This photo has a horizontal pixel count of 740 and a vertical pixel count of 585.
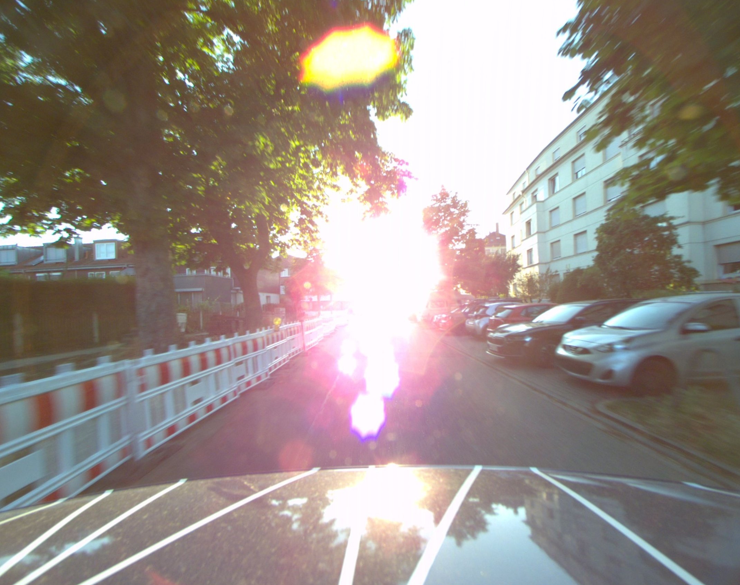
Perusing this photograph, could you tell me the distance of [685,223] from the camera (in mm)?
16202

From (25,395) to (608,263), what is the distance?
68.2ft

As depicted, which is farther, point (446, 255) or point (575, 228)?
point (575, 228)

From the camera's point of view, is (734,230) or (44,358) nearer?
(44,358)

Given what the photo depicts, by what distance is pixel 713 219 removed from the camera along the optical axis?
15541 millimetres

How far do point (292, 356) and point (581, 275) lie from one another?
16.5 metres

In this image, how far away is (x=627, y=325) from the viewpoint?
5.80 meters

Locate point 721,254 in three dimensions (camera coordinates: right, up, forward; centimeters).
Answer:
(1709, 182, 1529)

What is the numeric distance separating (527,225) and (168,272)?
34.4 m

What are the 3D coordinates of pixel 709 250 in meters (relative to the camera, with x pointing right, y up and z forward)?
(16.92, 2.03, 15.70)

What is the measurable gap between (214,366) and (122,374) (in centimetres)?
290

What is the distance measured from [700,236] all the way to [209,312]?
27.2m

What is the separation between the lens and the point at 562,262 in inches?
1097

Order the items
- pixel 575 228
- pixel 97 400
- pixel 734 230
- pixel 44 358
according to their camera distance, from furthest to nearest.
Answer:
pixel 575 228 > pixel 734 230 > pixel 44 358 > pixel 97 400

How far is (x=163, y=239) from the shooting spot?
255 inches

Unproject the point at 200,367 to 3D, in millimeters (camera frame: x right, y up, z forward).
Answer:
(-2399, -1077, 4432)

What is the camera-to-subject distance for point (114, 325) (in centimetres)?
1181

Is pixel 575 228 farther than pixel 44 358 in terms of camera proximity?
Yes

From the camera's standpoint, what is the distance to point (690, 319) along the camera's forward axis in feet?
15.4

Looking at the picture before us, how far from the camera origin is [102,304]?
11204mm

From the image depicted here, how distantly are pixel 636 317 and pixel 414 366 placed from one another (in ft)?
16.0

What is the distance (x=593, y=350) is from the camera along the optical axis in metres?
5.14

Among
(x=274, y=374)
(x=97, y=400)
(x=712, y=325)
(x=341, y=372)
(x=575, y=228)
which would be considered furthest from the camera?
(x=575, y=228)
